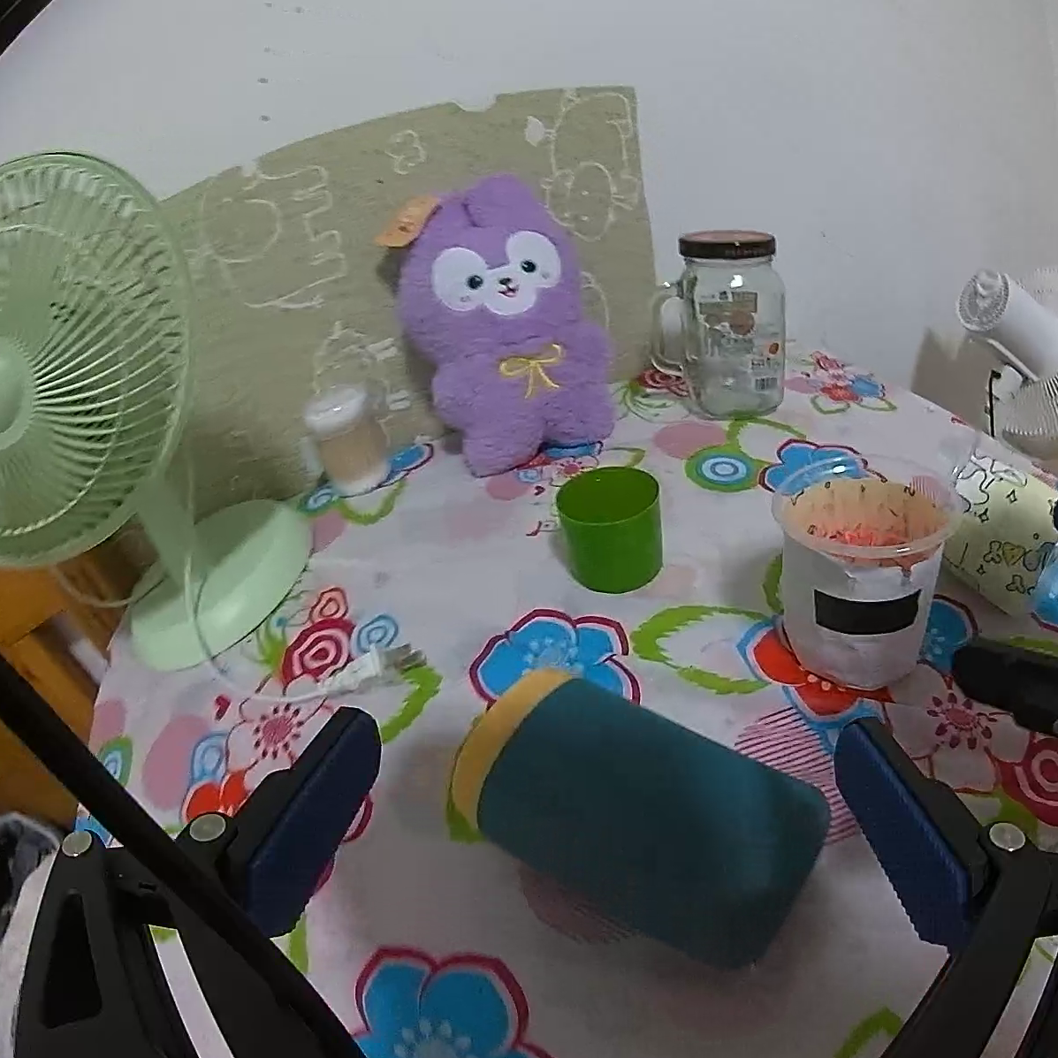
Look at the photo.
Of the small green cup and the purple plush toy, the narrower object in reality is the small green cup.
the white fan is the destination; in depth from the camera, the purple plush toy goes farther
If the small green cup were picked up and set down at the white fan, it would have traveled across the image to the right.
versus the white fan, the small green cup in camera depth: closer
